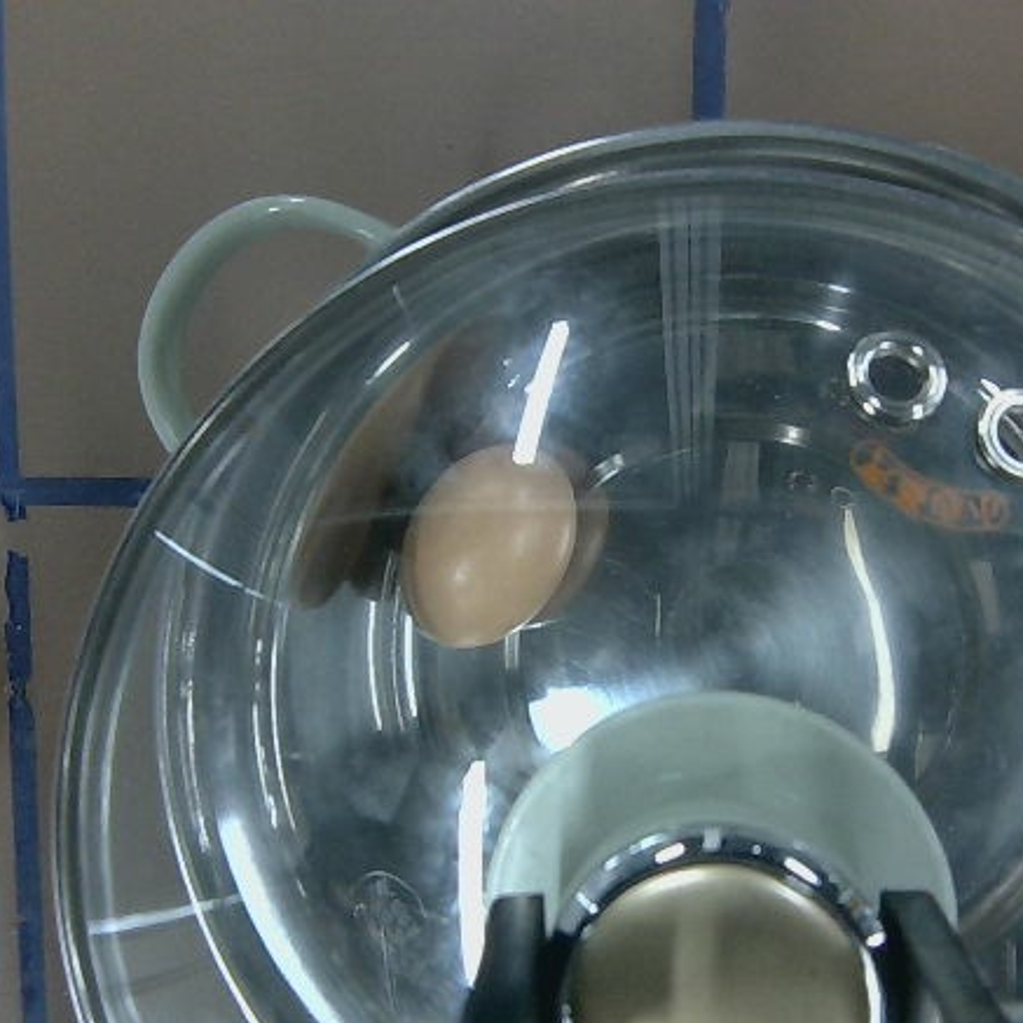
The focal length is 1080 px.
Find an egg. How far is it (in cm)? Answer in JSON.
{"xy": [488, 551], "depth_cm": 27.4}
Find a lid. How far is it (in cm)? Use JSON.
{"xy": [846, 445], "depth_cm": 27.2}
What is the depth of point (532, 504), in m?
0.275
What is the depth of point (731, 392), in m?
0.262
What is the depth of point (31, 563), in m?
0.375
